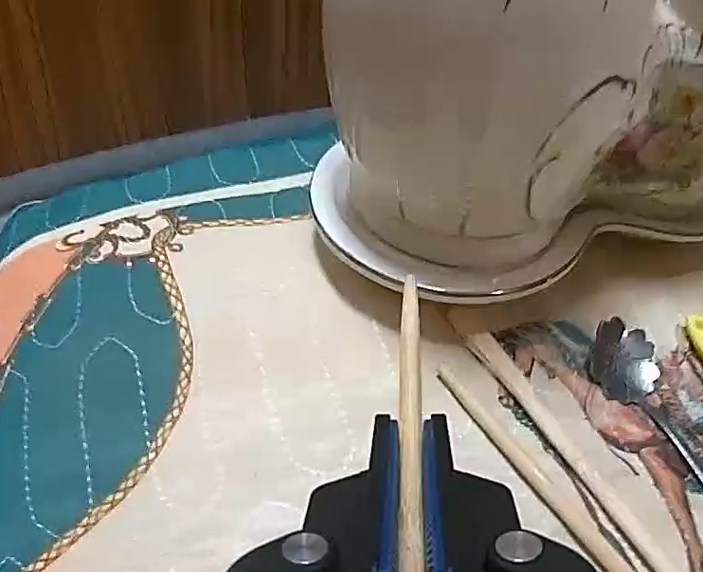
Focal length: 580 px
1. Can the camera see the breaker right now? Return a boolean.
false
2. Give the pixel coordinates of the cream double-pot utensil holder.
column 468, row 50
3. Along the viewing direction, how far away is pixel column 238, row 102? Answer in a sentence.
From where the picture was taken, pixel column 238, row 102 is about 106.6 cm away.
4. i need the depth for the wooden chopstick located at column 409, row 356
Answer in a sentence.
The camera sees the wooden chopstick located at column 409, row 356 at a depth of 14.3 cm.
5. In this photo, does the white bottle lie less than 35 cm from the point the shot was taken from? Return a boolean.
I can't tell, because I don't see any white bottle.
